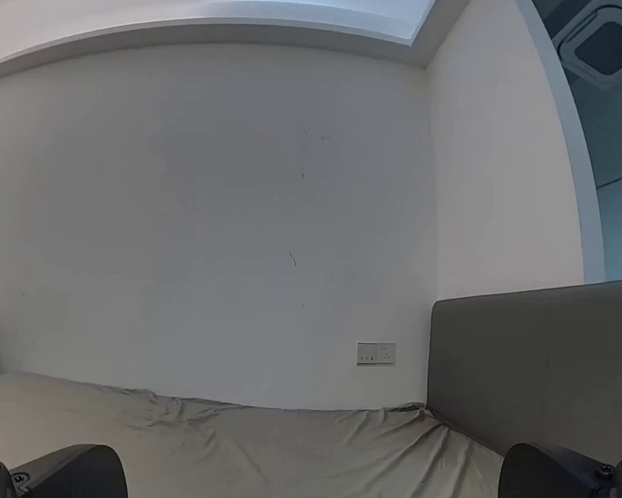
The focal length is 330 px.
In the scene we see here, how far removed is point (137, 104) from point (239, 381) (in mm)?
1481

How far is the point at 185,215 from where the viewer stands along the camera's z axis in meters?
1.41

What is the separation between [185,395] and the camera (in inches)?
49.51

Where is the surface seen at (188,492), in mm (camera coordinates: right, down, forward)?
(-271, 515, 545)

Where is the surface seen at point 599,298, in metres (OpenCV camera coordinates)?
(0.622, 0.088, 0.524)

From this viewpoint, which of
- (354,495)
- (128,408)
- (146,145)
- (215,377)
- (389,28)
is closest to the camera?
(354,495)

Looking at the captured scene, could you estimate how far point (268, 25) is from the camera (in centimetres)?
150.5

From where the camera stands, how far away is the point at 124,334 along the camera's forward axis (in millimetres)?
1280

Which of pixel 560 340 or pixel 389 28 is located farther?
pixel 389 28

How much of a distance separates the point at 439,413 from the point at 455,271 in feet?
1.99

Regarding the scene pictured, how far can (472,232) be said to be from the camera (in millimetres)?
1217

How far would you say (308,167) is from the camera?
151.1 cm

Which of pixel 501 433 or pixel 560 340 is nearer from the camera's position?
pixel 560 340

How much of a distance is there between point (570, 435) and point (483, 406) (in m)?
0.38

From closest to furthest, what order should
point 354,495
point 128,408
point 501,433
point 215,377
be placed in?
point 354,495 < point 501,433 < point 128,408 < point 215,377

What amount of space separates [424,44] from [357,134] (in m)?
0.69

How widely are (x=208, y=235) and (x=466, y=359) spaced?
1.16 metres

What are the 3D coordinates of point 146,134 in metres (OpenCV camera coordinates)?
(-0.816, -0.589, 1.466)

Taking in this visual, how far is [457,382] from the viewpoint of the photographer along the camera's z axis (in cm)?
107.9

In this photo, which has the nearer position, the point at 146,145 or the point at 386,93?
the point at 146,145

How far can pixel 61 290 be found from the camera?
128.0 centimetres

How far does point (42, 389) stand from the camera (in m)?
0.99

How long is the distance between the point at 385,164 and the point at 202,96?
3.226 feet
